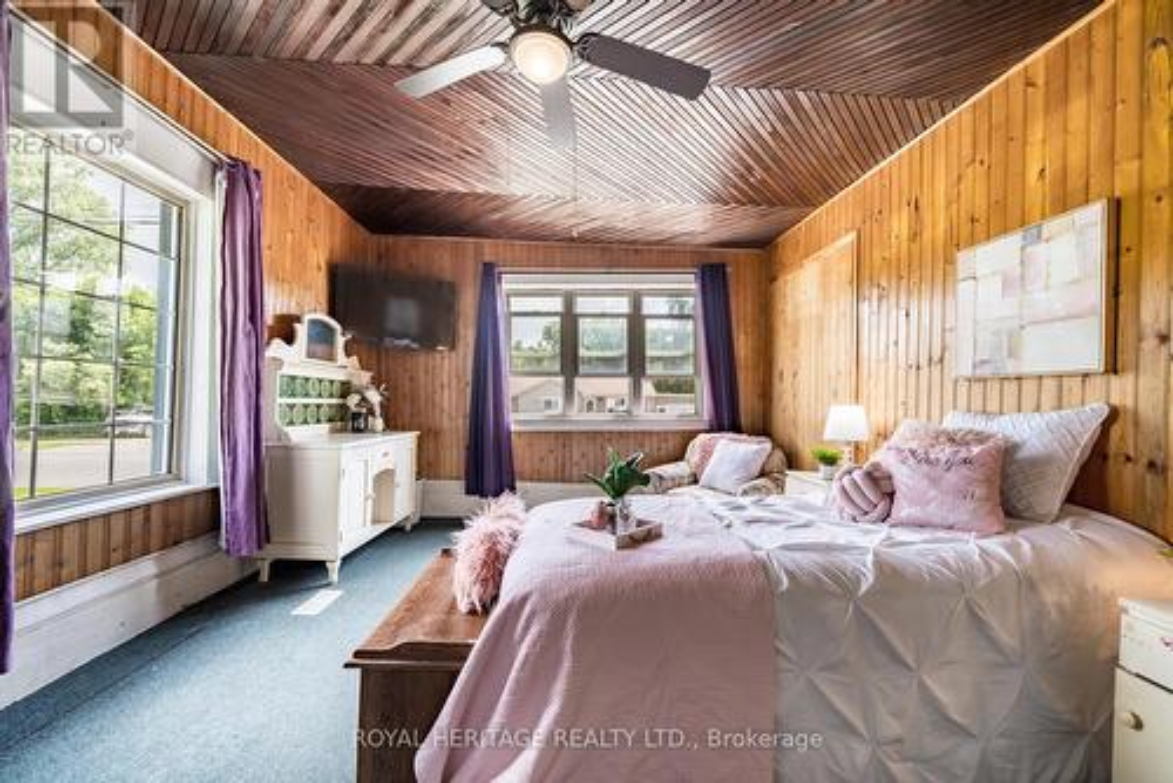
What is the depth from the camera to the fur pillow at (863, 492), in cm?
203.5
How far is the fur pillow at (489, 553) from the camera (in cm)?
166.9
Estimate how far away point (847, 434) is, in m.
3.131
